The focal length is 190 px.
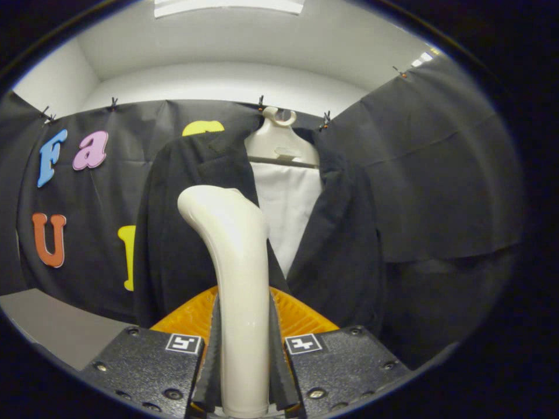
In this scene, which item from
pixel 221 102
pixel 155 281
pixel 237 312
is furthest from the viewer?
pixel 221 102

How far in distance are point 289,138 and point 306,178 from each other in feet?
0.312

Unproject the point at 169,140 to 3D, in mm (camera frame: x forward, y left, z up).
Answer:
(640, 451, 343)

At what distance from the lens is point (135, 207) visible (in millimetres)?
563

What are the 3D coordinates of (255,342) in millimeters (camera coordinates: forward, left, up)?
(79, 9, -86)

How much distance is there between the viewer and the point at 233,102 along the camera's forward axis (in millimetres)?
774

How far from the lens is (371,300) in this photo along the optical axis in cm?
27.9

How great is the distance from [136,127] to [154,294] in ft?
2.738

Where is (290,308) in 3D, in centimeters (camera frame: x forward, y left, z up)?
(10.2, -1.0, -7.0)

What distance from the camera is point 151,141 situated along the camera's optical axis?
610 mm

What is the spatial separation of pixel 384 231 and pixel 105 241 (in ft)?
3.389

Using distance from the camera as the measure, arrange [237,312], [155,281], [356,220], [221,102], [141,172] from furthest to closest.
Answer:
[221,102] > [141,172] > [356,220] > [155,281] > [237,312]

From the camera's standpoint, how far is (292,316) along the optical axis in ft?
0.303

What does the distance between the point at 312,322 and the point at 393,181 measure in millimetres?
589

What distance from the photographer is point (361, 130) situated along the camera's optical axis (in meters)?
0.643

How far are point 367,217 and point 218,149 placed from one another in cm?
26.7

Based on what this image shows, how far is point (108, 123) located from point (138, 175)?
0.436m

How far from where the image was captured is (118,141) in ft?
1.782

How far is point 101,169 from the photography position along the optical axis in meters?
0.506

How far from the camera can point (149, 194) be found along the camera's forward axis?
21.6cm

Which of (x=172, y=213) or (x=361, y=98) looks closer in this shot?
(x=172, y=213)

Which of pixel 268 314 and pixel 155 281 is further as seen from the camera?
pixel 155 281

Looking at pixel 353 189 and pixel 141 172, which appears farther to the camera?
pixel 141 172
